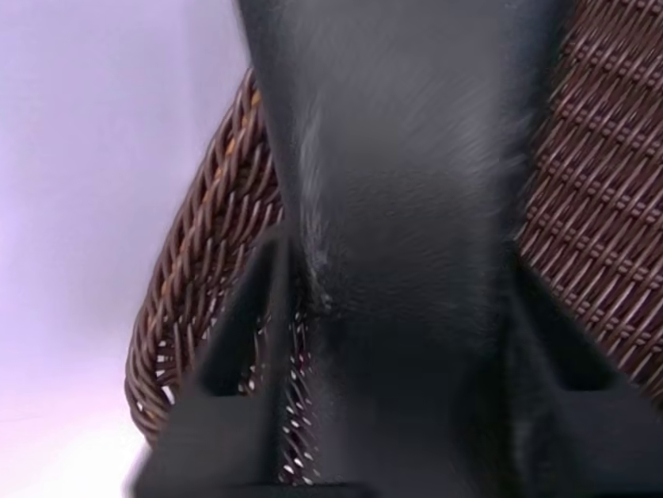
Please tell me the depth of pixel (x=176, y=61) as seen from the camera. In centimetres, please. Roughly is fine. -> ~18 centimeters.
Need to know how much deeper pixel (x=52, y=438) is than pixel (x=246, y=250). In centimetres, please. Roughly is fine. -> ~4 centimeters.
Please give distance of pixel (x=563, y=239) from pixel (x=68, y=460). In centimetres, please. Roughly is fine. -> ~26 centimeters.
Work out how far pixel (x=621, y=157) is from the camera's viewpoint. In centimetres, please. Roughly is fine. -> ~20 centimeters.
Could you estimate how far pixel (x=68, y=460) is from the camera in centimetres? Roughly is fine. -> ~26 centimeters.
